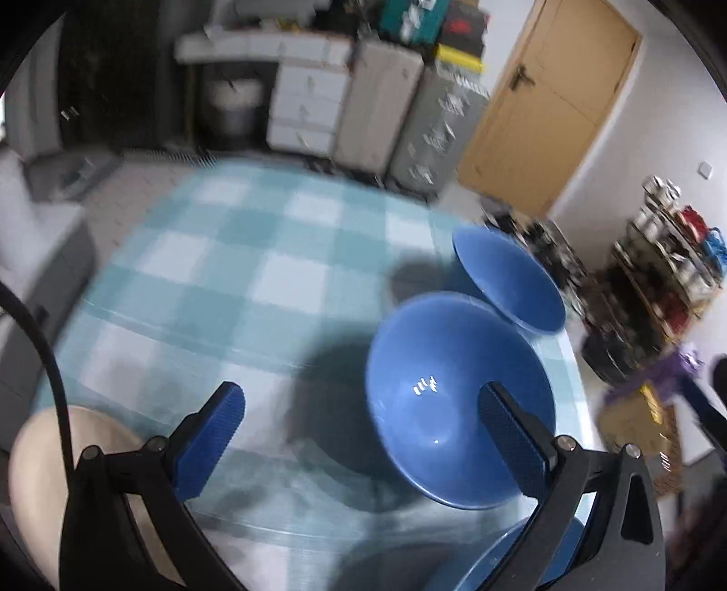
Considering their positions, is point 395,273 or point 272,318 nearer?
point 272,318

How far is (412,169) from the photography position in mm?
1324

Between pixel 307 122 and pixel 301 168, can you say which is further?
pixel 301 168

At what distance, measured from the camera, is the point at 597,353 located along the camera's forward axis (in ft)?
2.364

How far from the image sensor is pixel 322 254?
0.336m

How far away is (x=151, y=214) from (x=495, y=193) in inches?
86.84

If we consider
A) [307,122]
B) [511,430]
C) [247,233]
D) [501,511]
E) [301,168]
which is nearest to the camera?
[511,430]

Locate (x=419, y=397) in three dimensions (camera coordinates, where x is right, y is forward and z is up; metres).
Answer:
(0.051, 0.232, -0.084)

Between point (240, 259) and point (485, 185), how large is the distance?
206.7 centimetres

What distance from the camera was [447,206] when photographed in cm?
153.5

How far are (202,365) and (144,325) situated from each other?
79 mm

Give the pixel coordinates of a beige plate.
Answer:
[41,455]

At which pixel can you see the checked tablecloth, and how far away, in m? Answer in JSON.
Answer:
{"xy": [218, 255], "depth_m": 0.289}

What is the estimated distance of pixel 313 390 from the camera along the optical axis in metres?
0.230

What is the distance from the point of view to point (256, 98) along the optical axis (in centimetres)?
111.7

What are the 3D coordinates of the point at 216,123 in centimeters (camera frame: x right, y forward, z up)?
(-78.7, 114.1, 96.9)

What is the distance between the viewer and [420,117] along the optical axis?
1.104m

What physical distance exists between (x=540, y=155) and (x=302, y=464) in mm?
2304

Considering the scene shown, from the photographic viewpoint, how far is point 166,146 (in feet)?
4.005
